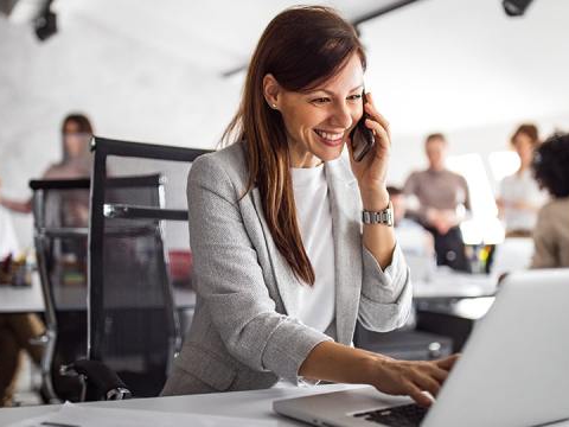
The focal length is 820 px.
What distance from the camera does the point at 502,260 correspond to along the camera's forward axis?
20.5 ft

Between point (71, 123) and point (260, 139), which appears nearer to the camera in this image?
point (260, 139)

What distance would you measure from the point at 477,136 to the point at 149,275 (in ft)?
24.8

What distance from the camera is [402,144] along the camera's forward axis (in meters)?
10.3

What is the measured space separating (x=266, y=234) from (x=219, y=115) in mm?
8312

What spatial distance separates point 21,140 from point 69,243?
627 cm

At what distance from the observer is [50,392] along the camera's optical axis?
2.39m

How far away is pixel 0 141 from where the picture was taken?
8.30 metres

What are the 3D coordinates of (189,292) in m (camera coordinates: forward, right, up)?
(2.25, -0.26, -0.22)

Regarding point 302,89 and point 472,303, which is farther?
point 472,303

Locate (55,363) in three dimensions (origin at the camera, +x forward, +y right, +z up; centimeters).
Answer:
(239, -67, -44)

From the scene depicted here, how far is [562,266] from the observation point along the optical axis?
10.2 feet

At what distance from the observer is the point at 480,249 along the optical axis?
4.10 metres

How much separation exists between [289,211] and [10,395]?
107 inches

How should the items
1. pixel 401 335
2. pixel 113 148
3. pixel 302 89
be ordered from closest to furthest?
pixel 302 89 → pixel 113 148 → pixel 401 335

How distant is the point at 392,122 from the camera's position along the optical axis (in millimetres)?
9857

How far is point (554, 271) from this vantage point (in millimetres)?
826

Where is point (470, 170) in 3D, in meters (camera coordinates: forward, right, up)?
(9.40, 2.14, 0.50)

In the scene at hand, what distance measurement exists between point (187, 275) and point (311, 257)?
857 mm

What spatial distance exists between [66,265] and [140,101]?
682 cm

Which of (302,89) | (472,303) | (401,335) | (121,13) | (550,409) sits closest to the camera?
(550,409)

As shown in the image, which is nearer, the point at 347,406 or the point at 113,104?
the point at 347,406

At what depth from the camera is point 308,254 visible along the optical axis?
150 centimetres
